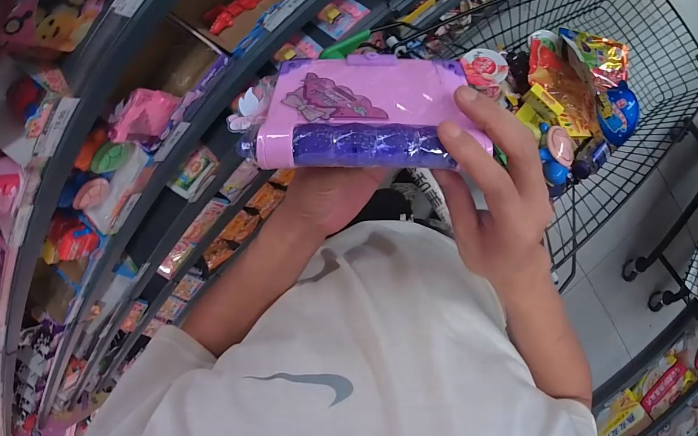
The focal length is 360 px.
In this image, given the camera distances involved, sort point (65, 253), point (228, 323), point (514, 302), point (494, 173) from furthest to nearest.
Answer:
1. point (65, 253)
2. point (228, 323)
3. point (514, 302)
4. point (494, 173)

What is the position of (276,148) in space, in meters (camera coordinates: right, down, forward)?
(-0.041, -0.041, 0.200)

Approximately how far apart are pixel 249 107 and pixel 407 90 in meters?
0.111

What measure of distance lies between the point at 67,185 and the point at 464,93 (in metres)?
0.740

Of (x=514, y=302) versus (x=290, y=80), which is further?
(x=514, y=302)

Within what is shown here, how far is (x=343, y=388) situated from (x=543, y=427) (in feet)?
0.512

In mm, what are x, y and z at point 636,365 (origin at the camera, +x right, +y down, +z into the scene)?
(1242, 573, 1045)

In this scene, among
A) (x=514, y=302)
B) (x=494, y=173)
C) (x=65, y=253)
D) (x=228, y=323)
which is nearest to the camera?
(x=494, y=173)

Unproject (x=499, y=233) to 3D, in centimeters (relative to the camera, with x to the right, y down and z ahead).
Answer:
(9.2, 0.7, 20.5)

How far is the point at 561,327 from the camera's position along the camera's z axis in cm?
28.9

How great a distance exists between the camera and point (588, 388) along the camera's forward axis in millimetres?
295

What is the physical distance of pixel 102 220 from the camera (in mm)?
652

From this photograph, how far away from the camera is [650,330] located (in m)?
1.051

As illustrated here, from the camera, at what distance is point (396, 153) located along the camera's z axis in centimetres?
20.2

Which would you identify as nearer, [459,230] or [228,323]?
[459,230]

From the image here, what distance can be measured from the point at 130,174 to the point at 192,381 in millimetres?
600

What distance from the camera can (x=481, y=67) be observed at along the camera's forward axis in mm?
668

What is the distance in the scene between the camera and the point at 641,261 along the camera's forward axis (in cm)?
99.4

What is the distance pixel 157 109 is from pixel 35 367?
41.82 inches

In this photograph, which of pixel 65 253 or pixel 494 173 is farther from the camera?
pixel 65 253

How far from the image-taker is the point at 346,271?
1.103 feet

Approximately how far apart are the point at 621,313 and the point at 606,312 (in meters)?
0.076

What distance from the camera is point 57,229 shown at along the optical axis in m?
0.595
